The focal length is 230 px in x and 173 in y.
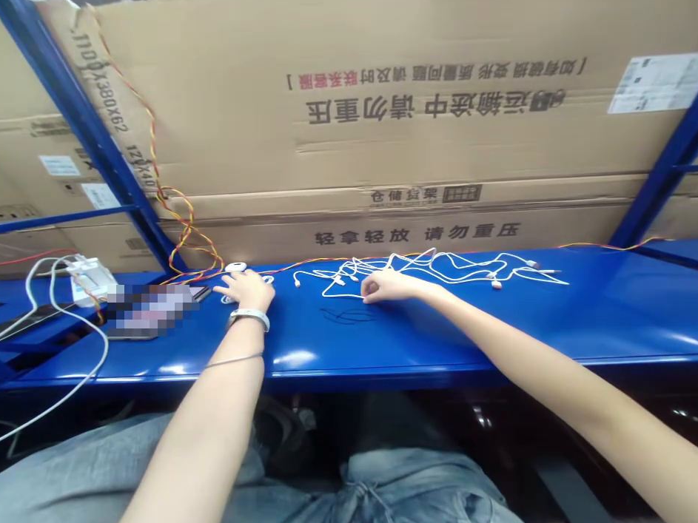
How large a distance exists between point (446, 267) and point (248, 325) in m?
0.424

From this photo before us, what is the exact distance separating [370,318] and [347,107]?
0.478m

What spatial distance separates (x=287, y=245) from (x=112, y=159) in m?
0.408

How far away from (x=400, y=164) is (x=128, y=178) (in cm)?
57.4

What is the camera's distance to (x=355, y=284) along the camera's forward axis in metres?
0.479

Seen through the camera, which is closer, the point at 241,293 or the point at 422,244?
the point at 241,293

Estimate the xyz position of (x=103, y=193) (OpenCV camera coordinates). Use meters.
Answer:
(-0.558, -0.206, 0.523)

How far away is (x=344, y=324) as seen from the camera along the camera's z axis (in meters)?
0.362

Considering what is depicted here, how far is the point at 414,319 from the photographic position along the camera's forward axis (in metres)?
0.355

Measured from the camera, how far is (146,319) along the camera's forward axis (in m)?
0.400

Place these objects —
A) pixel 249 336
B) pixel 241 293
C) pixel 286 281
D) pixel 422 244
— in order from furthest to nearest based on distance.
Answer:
pixel 422 244, pixel 286 281, pixel 241 293, pixel 249 336

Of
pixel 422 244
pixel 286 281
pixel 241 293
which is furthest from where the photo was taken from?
pixel 422 244

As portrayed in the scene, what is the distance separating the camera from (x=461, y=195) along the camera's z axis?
508 mm

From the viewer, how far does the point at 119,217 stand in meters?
0.526

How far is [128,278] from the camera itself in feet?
2.027

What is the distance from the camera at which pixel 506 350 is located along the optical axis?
9.93 inches

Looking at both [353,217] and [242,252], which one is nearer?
[353,217]

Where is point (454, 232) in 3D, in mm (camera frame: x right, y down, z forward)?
(257, -94, 576)

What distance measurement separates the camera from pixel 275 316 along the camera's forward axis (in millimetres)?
405

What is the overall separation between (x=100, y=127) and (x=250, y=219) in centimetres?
33.3

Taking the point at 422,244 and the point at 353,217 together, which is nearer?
the point at 353,217

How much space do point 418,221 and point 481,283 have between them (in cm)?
22.4

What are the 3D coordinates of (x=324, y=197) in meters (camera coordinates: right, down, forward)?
(-0.051, -0.180, 0.499)
